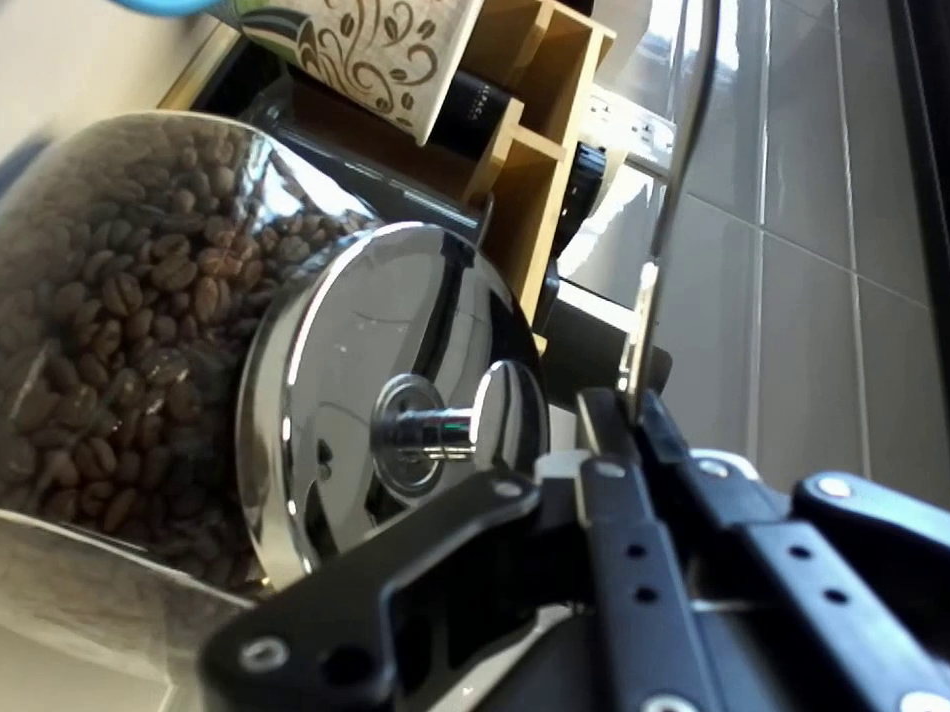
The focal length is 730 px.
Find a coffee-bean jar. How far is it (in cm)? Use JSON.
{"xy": [38, 468], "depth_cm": 16.6}
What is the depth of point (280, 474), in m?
0.170
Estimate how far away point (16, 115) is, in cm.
22.4
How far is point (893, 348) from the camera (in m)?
0.643
